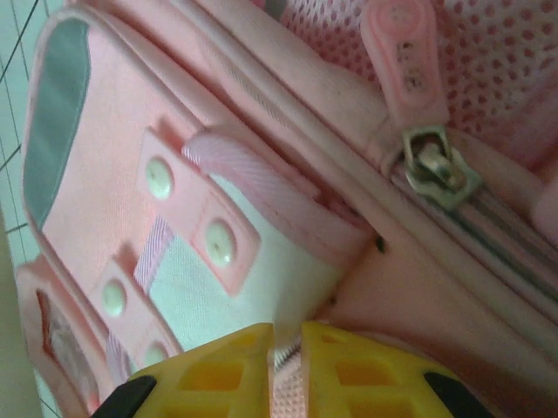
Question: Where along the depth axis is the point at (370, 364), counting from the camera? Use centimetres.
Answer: 7.0cm

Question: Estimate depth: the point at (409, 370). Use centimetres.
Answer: 6.4cm

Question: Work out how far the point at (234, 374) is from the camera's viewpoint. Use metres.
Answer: 0.070m

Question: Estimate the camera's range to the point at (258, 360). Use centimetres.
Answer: 7.0cm

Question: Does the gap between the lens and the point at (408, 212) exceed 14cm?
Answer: no

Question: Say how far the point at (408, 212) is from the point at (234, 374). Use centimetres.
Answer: 5.3cm

